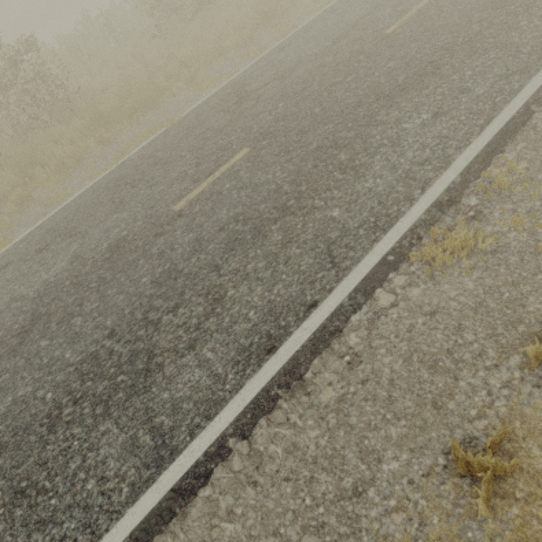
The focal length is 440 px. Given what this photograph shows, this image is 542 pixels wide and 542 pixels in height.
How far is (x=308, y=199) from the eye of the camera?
619 centimetres

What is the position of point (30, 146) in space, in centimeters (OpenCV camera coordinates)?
(-750, -388, 1395)

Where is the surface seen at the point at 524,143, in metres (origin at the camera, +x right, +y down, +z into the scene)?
(3.25, -1.62, 5.67)

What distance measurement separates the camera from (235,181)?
7.23 m

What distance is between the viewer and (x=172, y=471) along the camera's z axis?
405 centimetres

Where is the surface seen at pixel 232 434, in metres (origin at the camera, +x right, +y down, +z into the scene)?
(-0.37, 1.58, 4.16)

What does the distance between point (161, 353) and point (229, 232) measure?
2.03m

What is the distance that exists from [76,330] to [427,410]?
4.62 meters

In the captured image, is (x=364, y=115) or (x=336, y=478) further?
(x=364, y=115)

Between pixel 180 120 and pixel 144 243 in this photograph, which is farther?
pixel 180 120

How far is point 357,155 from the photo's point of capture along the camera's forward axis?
6.51 metres

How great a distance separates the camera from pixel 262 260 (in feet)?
18.5

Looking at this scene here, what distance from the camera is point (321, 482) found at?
11.9 ft

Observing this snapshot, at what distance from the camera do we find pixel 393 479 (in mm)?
3448

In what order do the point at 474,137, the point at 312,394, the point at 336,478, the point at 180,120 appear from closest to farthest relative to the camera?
the point at 336,478 < the point at 312,394 < the point at 474,137 < the point at 180,120

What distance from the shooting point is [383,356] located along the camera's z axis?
4.27 meters

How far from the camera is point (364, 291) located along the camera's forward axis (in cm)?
483

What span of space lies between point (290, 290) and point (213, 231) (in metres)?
1.89

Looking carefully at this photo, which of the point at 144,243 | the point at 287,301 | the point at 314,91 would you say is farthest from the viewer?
the point at 314,91

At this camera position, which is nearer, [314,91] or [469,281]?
[469,281]

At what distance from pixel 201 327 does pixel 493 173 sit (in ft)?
13.3

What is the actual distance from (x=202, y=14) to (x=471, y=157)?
14.9m

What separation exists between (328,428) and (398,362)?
92 centimetres
